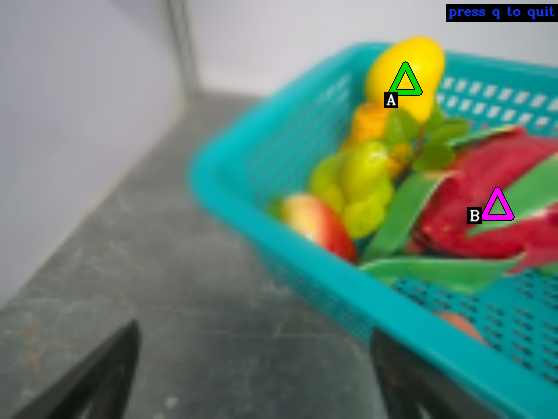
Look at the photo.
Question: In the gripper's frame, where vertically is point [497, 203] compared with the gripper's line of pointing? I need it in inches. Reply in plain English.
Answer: 1.2 inches up in the tool frame.

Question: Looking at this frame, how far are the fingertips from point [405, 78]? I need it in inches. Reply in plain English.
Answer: Point [405, 78] is 7.5 inches away.

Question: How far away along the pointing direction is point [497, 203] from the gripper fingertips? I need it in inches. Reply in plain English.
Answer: Point [497, 203]: 2.1 inches.

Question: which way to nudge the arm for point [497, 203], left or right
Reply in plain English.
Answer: Pretty sure it's right.

